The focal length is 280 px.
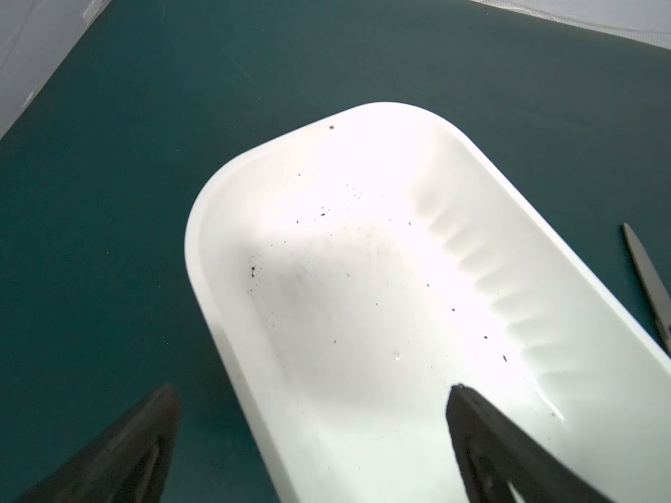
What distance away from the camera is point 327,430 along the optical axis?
156 millimetres

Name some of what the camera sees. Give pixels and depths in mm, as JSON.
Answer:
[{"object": "box", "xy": [352, 270], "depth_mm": 192}]

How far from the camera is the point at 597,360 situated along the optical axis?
15.7 cm

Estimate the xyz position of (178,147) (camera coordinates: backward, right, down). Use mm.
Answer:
(-205, -120, -75)

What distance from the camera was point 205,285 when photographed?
0.372 ft

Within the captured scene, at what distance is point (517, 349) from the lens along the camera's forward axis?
188 mm

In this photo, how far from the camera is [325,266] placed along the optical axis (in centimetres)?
19.0

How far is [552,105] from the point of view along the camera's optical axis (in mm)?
292

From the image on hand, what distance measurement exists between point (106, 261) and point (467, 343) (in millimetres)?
232

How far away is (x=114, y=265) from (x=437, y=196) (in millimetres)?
212

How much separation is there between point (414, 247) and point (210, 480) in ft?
0.57

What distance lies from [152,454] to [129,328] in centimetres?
10.0

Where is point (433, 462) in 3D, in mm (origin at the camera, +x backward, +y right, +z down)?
(-160, 52, 107)

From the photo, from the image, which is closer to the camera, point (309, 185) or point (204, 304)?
point (204, 304)

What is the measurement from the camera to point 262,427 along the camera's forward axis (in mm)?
96

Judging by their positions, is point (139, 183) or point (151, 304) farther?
point (139, 183)

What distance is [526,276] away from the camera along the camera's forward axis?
0.17 meters

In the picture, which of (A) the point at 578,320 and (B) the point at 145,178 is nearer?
(A) the point at 578,320
